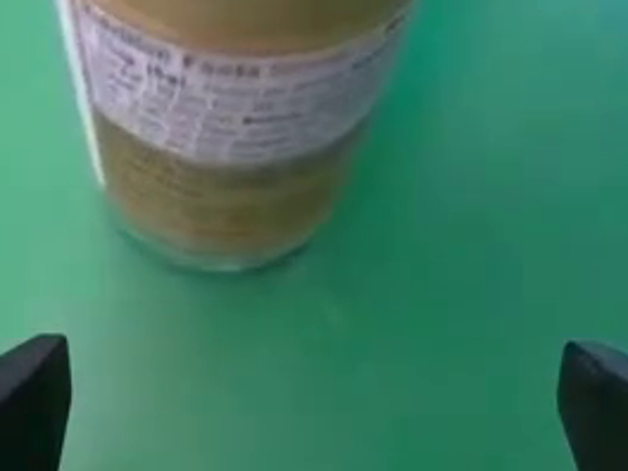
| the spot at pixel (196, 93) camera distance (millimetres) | 99 |
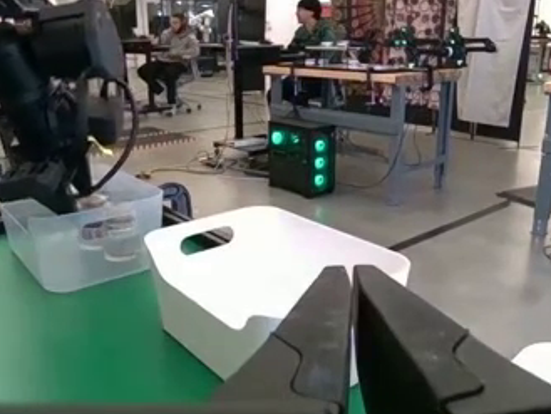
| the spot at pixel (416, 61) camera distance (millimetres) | 3372 |
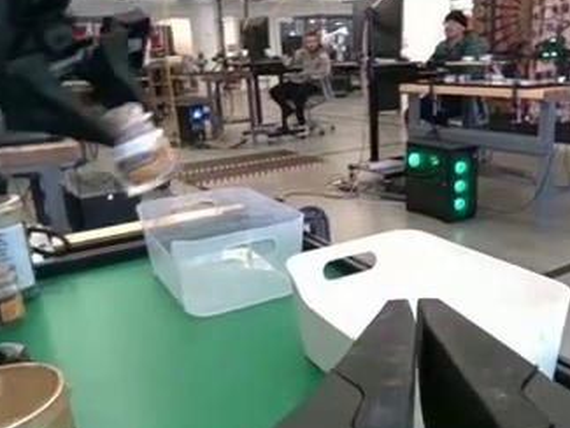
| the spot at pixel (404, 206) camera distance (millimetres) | 3918 |
